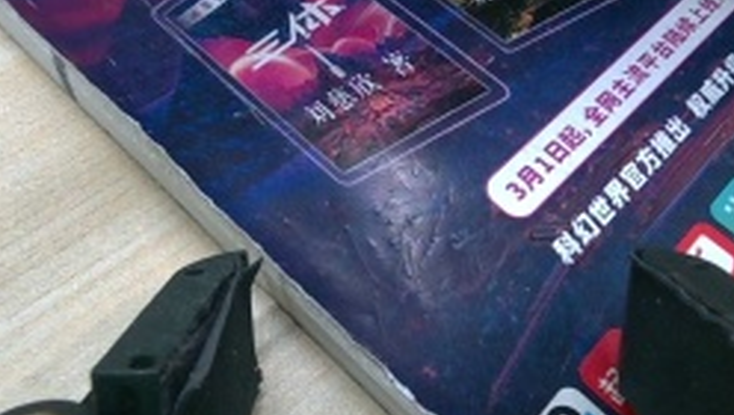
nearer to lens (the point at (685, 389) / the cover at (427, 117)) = The point at (685, 389)
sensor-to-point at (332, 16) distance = 13cm
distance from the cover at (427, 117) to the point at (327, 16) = 3cm
